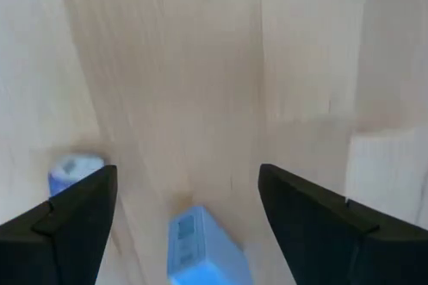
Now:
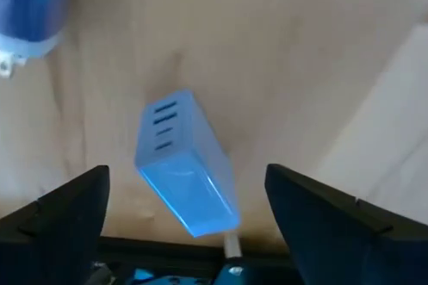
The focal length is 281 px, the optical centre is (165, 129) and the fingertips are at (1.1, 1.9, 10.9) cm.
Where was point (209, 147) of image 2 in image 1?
[224, 253]
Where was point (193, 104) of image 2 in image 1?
[206, 217]
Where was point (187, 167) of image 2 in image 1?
[209, 276]
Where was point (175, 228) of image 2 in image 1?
out of view
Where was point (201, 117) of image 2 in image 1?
[215, 226]
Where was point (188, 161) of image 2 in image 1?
[209, 270]
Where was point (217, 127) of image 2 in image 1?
[231, 228]
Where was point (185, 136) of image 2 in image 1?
[202, 248]
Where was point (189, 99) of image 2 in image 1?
[202, 213]
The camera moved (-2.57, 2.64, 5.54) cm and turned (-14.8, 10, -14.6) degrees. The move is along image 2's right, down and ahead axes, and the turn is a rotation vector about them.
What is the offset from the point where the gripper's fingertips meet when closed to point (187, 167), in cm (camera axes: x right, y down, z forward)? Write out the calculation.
Match in image 1: (209, 276)
Lens distortion: small
With the camera's turn undone = (209, 276) rotated by (14.8, -10, 14.6) degrees = (132, 193)
Disparity in x = 132 - 187 = -55 px
Pixels from centre = 132 - 165 = -33 px
Depth = (focal length * move right - pixels from centre * move ahead) / disparity = (281 * (-2.57) - (-33) * 5.54) / (-55) = (-722.17 - (-182.82)) / (-55) = -539.35 / (-55) = 9.8 cm
Right of the camera = (x - centre x) * depth / focal length = (187 - 165) * 9.8 / 281 = 0.8 cm
Down from the camera = (y - centre y) * depth / focal length = (167 - 129) * 9.8 / 281 = 1.3 cm
Offset = (right, down, depth) - fingertips = (0.8, 1.3, 9.8) - (1.1, 1.9, 10.9) = (-0.3, -0.6, -1.1) cm
Would closing now pinch that exact spot? yes
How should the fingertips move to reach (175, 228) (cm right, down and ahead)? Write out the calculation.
Match in image 1: out of view, so can't triangulate
Depth ≈ 21.2 cm
Right of the camera = (x - centre x) * depth / focal length = (175 - 165) * 21.2 / 281 = 0.8 cm
Down from the camera = (y - centre y) * depth / focal length = (228 - 129) * 21.2 / 281 = 7.5 cm
Offset = (right, down, depth) - fingertips = (0.8, 7.5, 21.2) - (1.1, 1.9, 10.9) = (-0.3, 5.6, 10.3) cm
Would closing now pinch that exact spot? no
